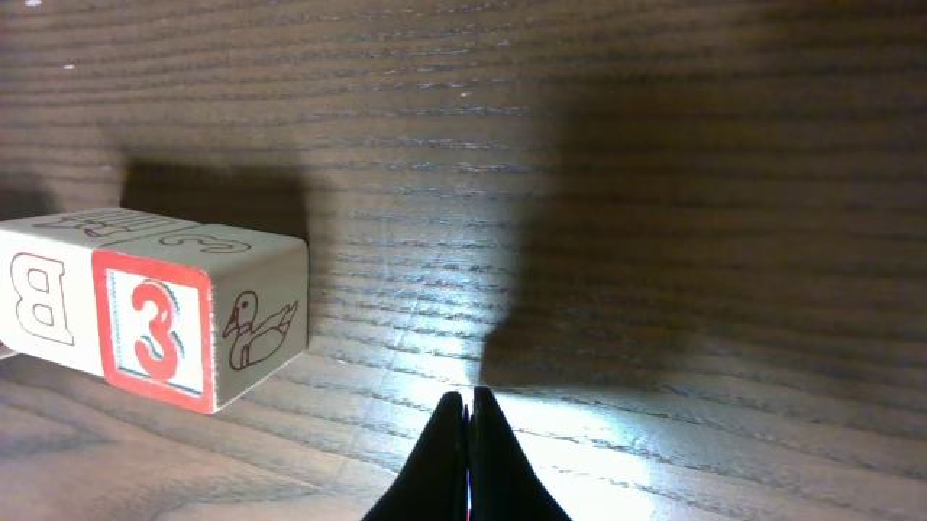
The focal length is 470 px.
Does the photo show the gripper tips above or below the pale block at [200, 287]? Below.
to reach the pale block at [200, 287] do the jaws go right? No.
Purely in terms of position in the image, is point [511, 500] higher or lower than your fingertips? Lower.
